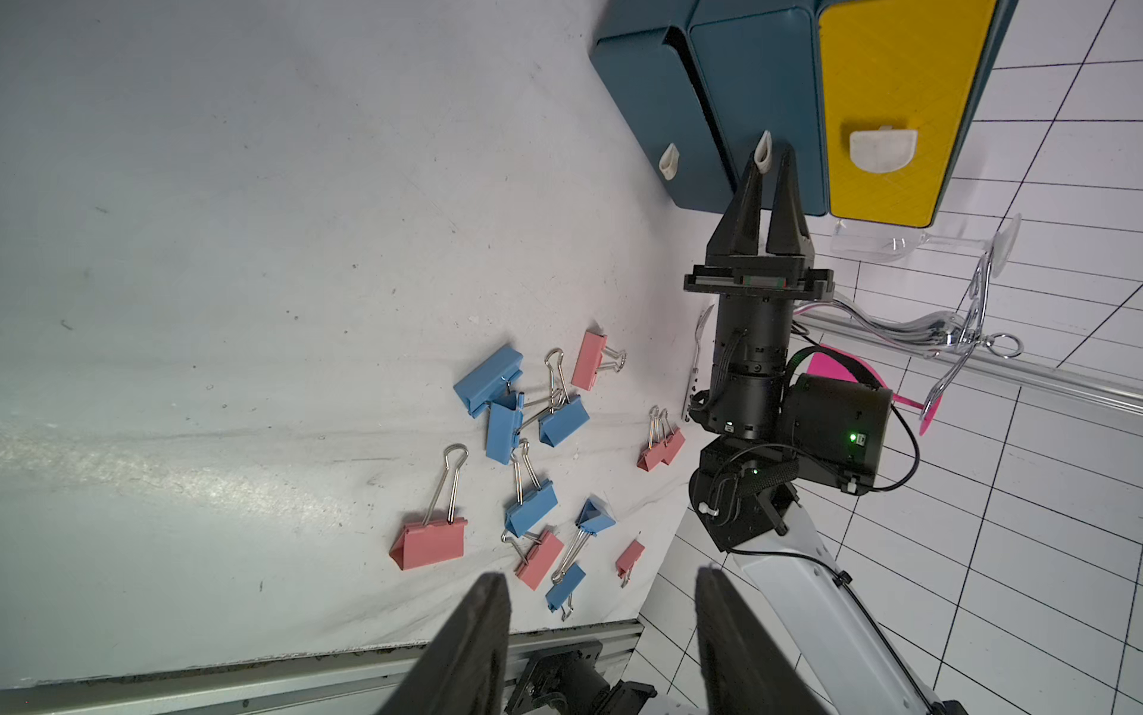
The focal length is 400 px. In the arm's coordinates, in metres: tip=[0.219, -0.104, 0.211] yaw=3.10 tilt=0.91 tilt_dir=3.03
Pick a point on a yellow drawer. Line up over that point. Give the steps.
Yellow drawer: at (899, 48)
Where the gripper would land: (283, 342)
Offset right in the picture ≈ 0.251 m
Offset up in the picture ≈ 0.118 m
Picture right, in the arm's axes = (cos(yaw), sin(yaw)) = (cos(3.10), sin(3.10)) = (-0.999, 0.042)
Picture up, in the arm's axes = (-sin(yaw), cos(yaw)) = (-0.042, -0.999)
Move = offset right × picture right + offset up × picture up = 0.251 × (-0.999, 0.042) + 0.118 × (-0.042, -0.999) = (-0.256, -0.107) m
Target = tip + move = (0.219, -0.104) + (-0.256, -0.107) = (-0.037, -0.211) m
Distance to move = √((-0.256)² + (-0.107)²) = 0.277 m
Lined up to begin with (within 0.02 m)? 0.277 ≥ 0.02, so no
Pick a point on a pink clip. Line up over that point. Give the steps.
Pink clip: at (542, 555)
Where the gripper would land: (283, 342)
Offset right in the picture ≈ 0.133 m
Offset up in the picture ≈ -0.283 m
Picture right, in the arm's axes = (cos(yaw), sin(yaw)) = (cos(3.10), sin(3.10)) = (-0.999, 0.042)
Picture up, in the arm's axes = (-sin(yaw), cos(yaw)) = (-0.042, -0.999)
Move = offset right × picture right + offset up × picture up = 0.133 × (-0.999, 0.042) + (-0.283) × (-0.042, -0.999) = (-0.121, 0.288) m
Target = tip + move = (0.219, -0.104) + (-0.121, 0.288) = (0.098, 0.184) m
Distance to move = √((-0.121)² + 0.288²) = 0.312 m
Lined up to begin with (within 0.02 m)? 0.312 ≥ 0.02, so no
